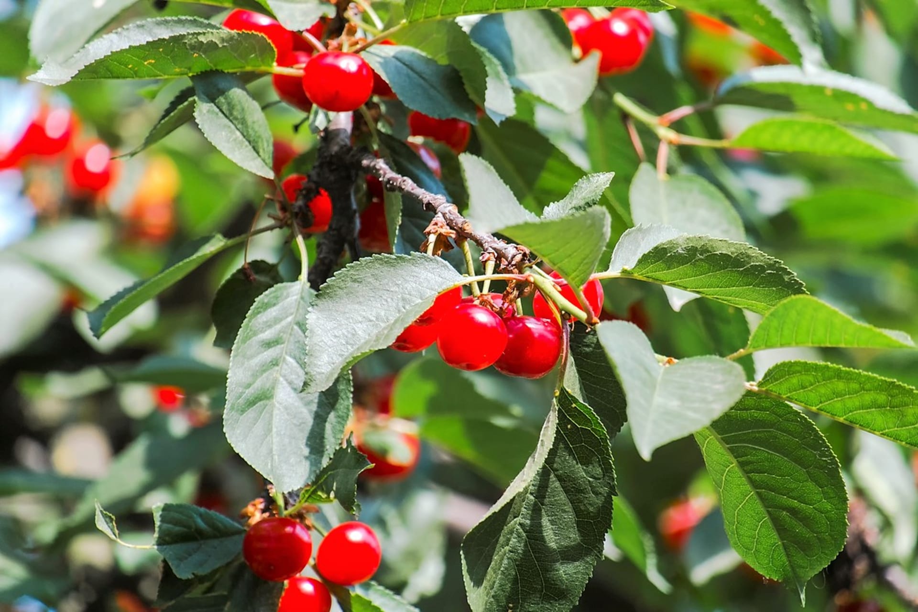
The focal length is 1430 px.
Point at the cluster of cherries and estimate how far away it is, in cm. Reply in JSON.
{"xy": [495, 331], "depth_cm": 38.5}
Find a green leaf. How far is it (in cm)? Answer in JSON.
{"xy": [161, 52], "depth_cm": 42.0}
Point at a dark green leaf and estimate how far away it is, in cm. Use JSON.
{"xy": [767, 494], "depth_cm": 41.0}
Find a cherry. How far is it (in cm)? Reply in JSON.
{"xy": [471, 337], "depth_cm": 38.5}
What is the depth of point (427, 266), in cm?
38.7
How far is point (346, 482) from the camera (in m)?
0.429
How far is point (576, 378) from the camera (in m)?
0.400
